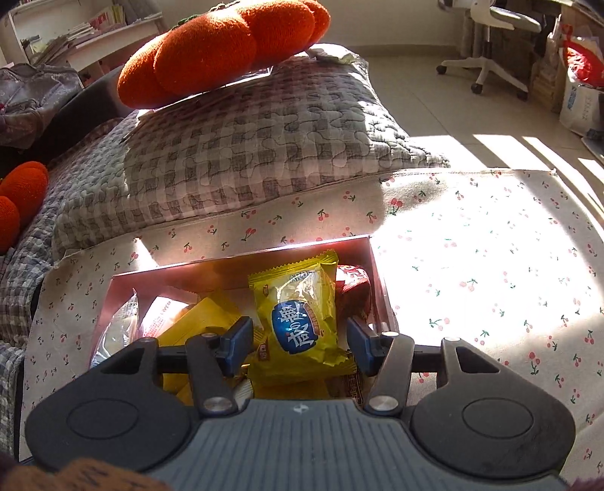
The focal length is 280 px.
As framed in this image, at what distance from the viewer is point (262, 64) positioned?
0.322 meters

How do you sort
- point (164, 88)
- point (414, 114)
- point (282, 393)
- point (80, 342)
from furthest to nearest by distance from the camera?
point (414, 114) > point (164, 88) > point (80, 342) > point (282, 393)

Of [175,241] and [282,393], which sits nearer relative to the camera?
[282,393]

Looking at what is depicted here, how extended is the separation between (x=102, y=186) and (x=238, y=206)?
21.9 cm

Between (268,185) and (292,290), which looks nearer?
(292,290)

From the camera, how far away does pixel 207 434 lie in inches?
1.80

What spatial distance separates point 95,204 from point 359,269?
1.193 ft

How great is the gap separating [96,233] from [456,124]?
1.208 meters

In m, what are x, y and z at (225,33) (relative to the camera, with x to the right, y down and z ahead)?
(-0.087, -0.265, 0.248)

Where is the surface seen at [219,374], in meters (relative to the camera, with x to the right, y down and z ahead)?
(-0.022, 0.032, 0.070)

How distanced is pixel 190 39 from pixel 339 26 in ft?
6.085

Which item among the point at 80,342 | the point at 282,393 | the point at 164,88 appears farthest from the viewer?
the point at 164,88

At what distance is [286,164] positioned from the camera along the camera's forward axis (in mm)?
286

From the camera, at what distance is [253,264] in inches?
8.91

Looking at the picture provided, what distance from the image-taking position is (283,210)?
0.945 feet

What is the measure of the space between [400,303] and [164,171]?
0.989 feet

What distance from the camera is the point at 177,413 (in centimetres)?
5.0

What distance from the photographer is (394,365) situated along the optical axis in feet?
0.244

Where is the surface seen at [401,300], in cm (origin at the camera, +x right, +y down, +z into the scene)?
(8.3, 3.6, 21.6)

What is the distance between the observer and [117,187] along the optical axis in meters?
0.318

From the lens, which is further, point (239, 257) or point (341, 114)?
point (341, 114)

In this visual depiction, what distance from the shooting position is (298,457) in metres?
0.041

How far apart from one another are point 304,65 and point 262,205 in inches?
13.22
